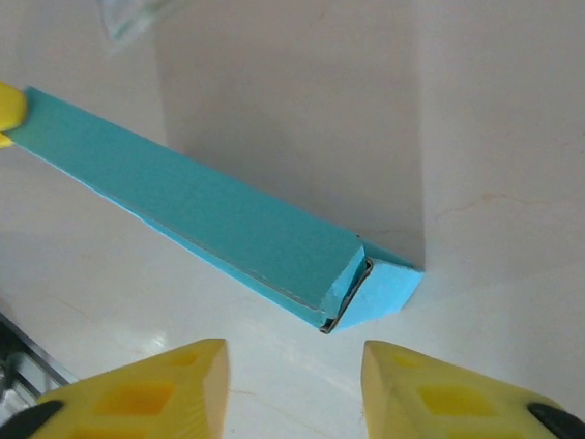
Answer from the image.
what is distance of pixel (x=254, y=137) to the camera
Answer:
roughly 0.30 metres
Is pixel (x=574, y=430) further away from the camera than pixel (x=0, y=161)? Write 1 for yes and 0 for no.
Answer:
0
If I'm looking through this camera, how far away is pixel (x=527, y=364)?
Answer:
roughly 0.21 metres
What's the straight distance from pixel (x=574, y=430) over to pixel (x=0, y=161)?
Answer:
roughly 0.54 metres
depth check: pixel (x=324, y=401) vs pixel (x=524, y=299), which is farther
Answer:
pixel (x=324, y=401)
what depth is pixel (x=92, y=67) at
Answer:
roughly 0.38 metres
